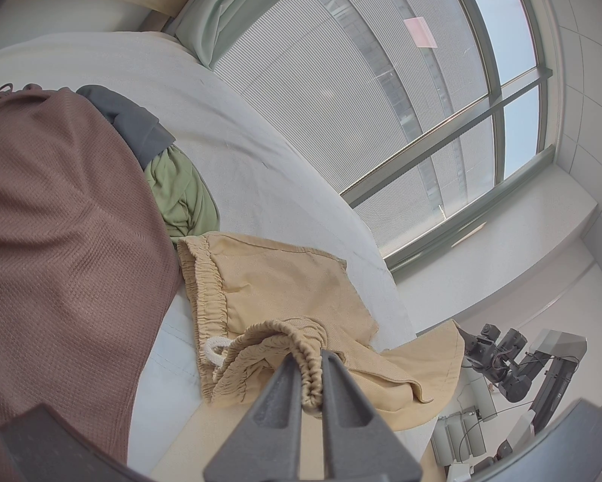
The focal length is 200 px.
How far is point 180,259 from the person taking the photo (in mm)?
182

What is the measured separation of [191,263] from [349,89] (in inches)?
51.16

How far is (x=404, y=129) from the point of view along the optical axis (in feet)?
3.968

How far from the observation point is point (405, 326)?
863 mm

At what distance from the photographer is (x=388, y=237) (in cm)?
192.7

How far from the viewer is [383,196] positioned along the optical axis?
1.527 meters

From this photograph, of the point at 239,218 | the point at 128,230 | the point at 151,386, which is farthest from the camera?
the point at 239,218

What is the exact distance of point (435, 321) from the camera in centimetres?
166.6

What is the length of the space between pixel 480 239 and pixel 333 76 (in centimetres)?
206.9

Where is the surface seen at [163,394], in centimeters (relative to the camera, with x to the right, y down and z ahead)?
(-10.8, 11.6, 10.4)

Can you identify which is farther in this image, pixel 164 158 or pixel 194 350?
pixel 164 158

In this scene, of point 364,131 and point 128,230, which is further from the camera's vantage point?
point 364,131

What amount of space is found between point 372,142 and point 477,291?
174.6cm

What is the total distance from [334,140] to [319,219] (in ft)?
2.769

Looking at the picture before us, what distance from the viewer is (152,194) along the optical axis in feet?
0.552

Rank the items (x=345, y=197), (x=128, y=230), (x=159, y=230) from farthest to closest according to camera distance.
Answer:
(x=345, y=197) → (x=159, y=230) → (x=128, y=230)

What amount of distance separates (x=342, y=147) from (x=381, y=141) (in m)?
0.310

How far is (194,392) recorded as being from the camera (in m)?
0.124

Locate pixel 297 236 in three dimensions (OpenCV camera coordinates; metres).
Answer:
(-0.008, -0.011, 0.450)

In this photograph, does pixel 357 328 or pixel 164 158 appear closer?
pixel 164 158

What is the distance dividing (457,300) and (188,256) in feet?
7.504

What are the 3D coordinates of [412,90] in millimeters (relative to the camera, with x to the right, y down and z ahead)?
(732, -1025, 1001)

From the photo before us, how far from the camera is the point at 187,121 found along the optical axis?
32.9cm
